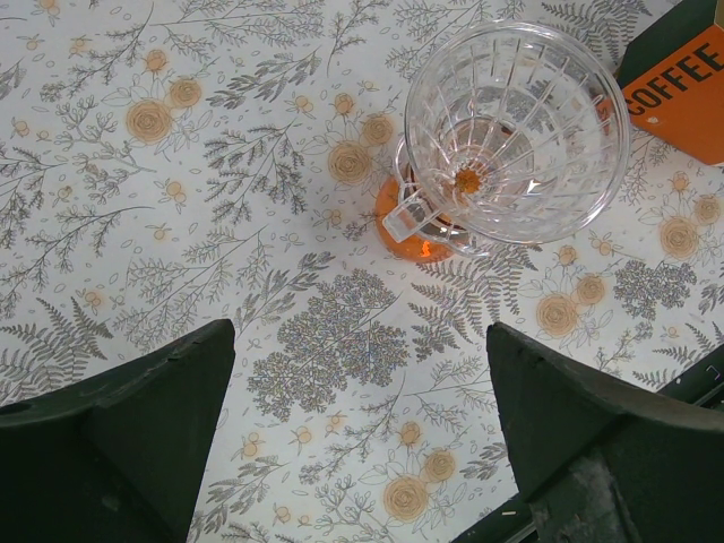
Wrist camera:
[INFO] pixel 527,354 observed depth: 113mm
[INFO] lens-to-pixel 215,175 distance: 392mm
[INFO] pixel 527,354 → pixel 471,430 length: 312mm
